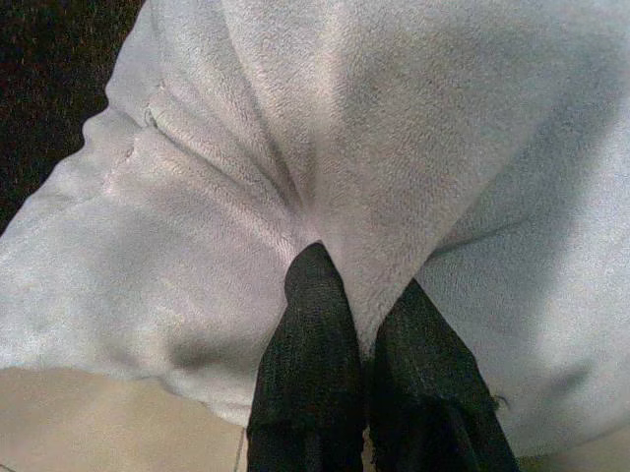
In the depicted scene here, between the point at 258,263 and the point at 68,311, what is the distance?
0.162 feet

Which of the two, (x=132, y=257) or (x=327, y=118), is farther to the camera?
(x=132, y=257)

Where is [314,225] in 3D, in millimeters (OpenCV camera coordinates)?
(-1, -3, 90)

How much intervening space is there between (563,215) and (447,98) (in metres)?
0.043

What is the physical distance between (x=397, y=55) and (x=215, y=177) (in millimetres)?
56

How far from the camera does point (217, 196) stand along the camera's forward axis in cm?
10.5

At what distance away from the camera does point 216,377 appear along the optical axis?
0.354 feet

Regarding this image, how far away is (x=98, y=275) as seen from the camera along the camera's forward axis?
0.333ft

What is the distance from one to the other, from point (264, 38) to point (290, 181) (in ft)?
0.101

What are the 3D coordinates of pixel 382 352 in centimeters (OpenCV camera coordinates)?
(1.1, 1.9, 6.6)

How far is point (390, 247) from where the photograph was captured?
6.8 centimetres

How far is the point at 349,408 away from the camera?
0.061m

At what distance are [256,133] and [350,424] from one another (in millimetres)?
63

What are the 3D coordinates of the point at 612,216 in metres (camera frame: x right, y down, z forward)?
(0.064, -0.005, 0.087)

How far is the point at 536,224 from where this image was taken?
88 millimetres

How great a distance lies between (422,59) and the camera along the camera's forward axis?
0.216ft

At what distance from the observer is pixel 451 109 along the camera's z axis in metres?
0.065

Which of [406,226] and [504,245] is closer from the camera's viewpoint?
[406,226]

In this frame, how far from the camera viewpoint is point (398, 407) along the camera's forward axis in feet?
0.202

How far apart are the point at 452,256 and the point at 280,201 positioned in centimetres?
4.4
